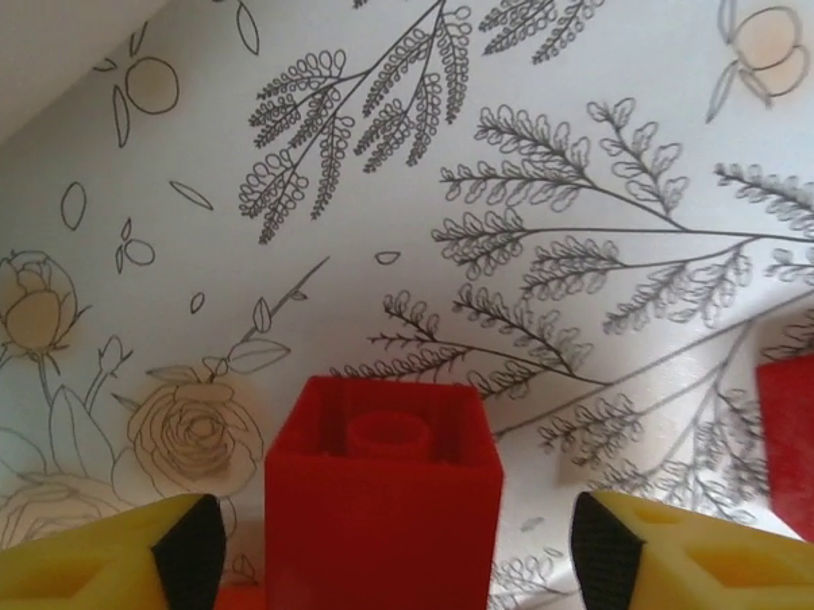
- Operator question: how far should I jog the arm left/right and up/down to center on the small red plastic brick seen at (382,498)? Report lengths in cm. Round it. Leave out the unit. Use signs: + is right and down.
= 0, -2
